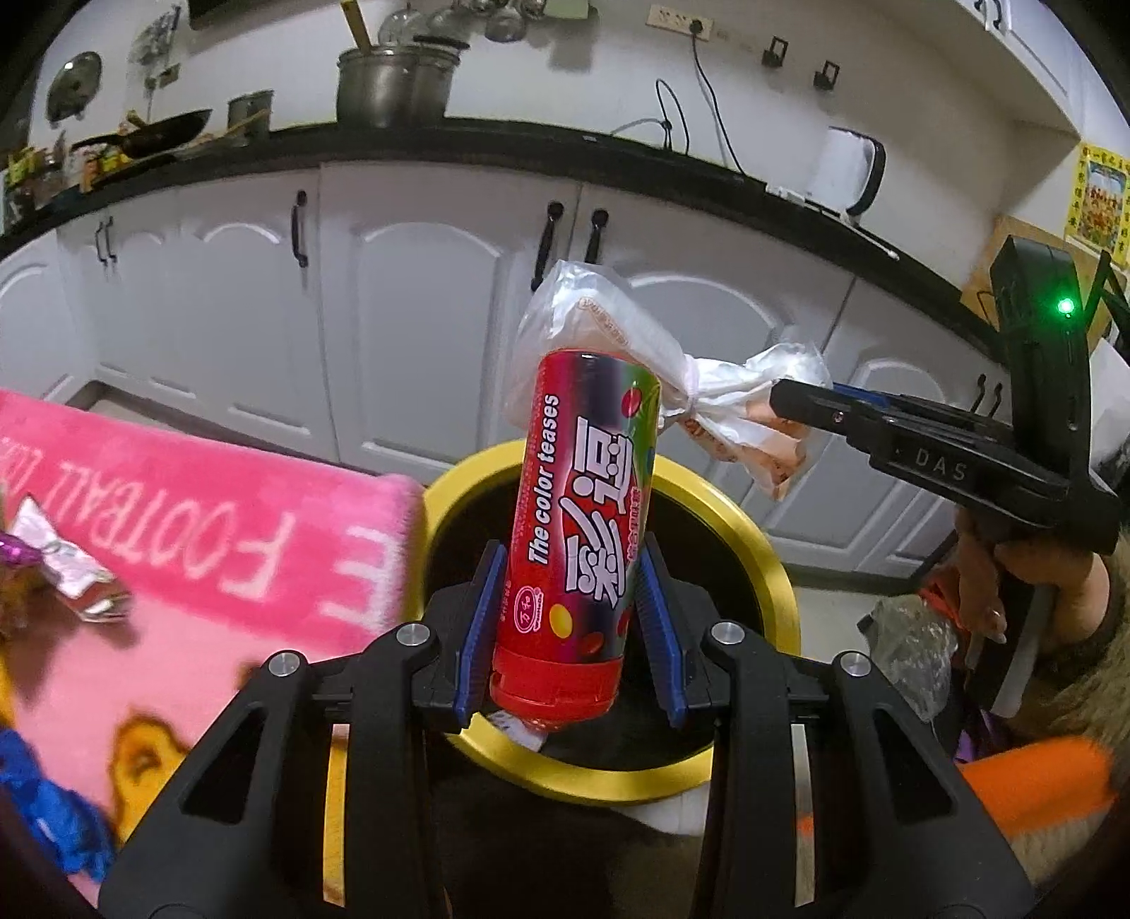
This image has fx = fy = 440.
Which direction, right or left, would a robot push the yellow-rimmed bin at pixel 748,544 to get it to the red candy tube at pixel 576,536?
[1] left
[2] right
[1] left
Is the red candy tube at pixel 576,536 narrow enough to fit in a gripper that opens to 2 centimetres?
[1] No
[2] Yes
[1] No
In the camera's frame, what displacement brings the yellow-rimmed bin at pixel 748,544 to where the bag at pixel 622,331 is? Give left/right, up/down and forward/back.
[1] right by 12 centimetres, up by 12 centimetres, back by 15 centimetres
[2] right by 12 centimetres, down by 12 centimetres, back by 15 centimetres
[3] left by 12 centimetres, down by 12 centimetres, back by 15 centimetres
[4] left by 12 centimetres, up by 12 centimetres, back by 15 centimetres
[4] left by 12 centimetres, up by 12 centimetres, back by 15 centimetres
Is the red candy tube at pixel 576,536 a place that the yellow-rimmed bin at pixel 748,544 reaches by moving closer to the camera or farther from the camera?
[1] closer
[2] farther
[1] closer
